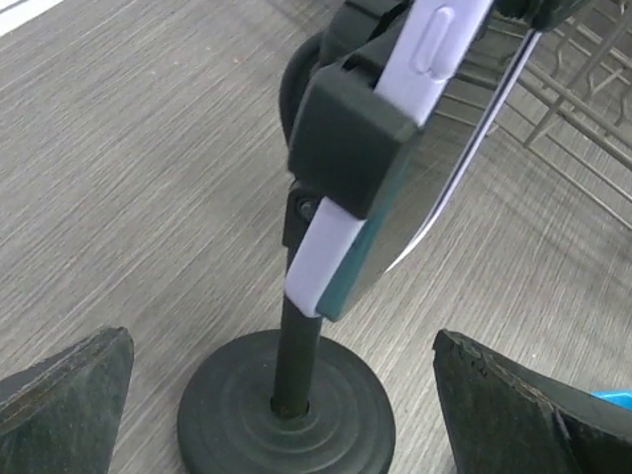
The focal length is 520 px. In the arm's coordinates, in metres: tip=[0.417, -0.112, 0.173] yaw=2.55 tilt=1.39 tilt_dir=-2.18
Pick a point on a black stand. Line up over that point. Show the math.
Black stand: at (288, 430)
Spot straight below the gripper: (260, 432)
Offset right in the image ~ 0.013 m
Offset up in the image ~ 0.002 m
Image right, in the arm's axes = (cos(yaw), sin(yaw)) = (cos(2.55), sin(2.55)) = (-0.830, 0.558)
Image up, in the arm's axes = (-sin(yaw), cos(yaw)) = (-0.558, -0.830)
Move = offset right * image right + offset up * image up = 0.013 * (-0.830, 0.558) + 0.002 * (-0.558, -0.830) = (-0.012, 0.006) m
Target = tip + move = (0.417, -0.112) + (-0.012, 0.006) = (0.405, -0.106) m
Distance to move = sqrt((-0.012)**2 + 0.006**2) = 0.013 m
Lined up already (within 0.02 m)? 0.013 < 0.02, so yes
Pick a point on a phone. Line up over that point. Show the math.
Phone: at (457, 61)
Spot straight below the gripper: (260, 432)
Offset right in the image ~ 0.022 m
Offset up in the image ~ 0.018 m
Image right, in the arm's axes = (cos(yaw), sin(yaw)) = (cos(2.55), sin(2.55)) = (-0.830, 0.558)
Image up, in the arm's axes = (-sin(yaw), cos(yaw)) = (-0.558, -0.830)
Move = offset right * image right + offset up * image up = 0.022 * (-0.830, 0.558) + 0.018 * (-0.558, -0.830) = (-0.028, -0.003) m
Target = tip + move = (0.417, -0.112) + (-0.028, -0.003) = (0.389, -0.115) m
Distance to move = sqrt((-0.028)**2 + (-0.003)**2) = 0.028 m
Lined up already (within 0.02 m)? 0.028 >= 0.02, so no
